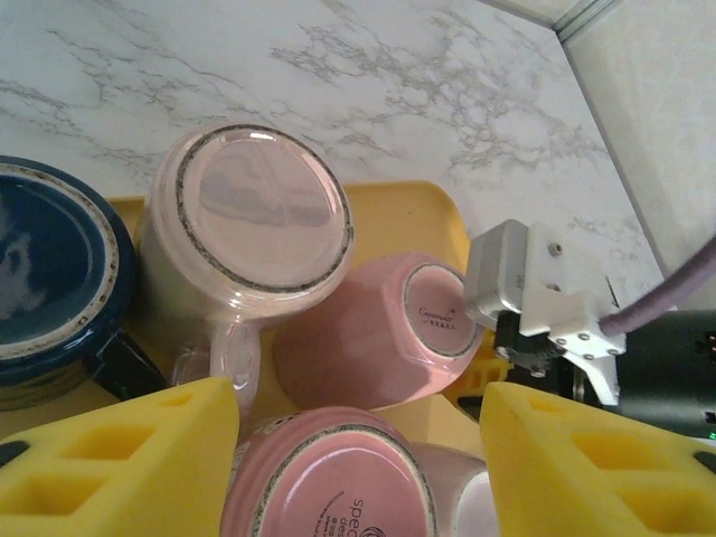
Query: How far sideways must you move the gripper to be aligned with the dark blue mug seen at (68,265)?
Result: 4.2 inches to the left
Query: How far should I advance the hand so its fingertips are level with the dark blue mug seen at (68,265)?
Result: 2.6 inches
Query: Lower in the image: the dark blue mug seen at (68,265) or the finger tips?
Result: the finger tips
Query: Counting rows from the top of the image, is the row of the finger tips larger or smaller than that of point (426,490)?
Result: smaller
